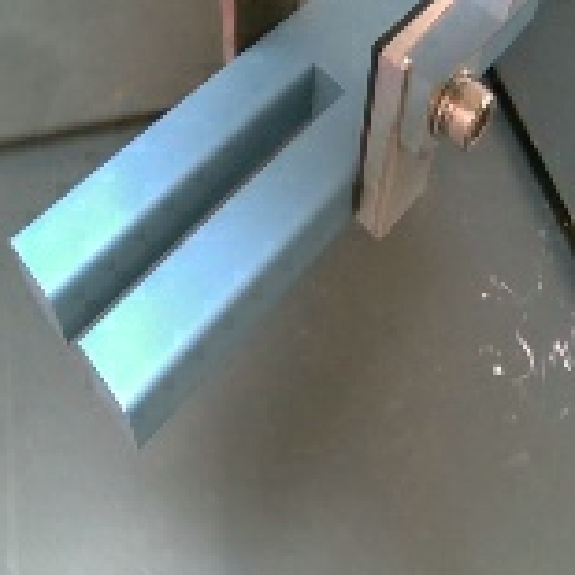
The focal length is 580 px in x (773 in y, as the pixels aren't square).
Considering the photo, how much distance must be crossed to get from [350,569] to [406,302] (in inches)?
3.49

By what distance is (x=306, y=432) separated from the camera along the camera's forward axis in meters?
0.228

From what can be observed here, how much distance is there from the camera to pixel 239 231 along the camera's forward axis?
0.127m

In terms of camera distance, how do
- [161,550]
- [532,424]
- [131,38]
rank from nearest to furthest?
[161,550] → [532,424] → [131,38]

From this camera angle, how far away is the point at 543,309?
0.845ft

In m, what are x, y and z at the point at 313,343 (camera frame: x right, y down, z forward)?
(0.011, 0.017, 0.244)

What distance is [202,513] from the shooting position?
0.700ft

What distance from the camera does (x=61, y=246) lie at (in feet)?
0.394

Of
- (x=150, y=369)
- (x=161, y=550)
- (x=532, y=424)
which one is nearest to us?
(x=150, y=369)

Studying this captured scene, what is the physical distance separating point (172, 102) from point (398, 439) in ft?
0.524

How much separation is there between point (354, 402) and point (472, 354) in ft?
0.178

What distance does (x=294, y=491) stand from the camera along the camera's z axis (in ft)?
0.716

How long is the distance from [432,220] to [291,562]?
134 millimetres

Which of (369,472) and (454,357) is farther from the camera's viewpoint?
(454,357)

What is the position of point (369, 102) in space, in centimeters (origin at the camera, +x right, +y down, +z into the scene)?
(1.7, -3.0, 12.3)

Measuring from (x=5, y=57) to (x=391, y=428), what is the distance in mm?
210

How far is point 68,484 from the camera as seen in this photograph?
0.214 metres

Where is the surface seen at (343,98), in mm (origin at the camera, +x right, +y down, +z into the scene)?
(14, -36, 146)

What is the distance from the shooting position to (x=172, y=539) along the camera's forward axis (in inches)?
8.22

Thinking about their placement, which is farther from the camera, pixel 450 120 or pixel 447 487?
pixel 447 487

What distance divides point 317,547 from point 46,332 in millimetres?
126

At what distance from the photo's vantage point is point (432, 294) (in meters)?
0.257

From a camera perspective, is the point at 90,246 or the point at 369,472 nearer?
the point at 90,246
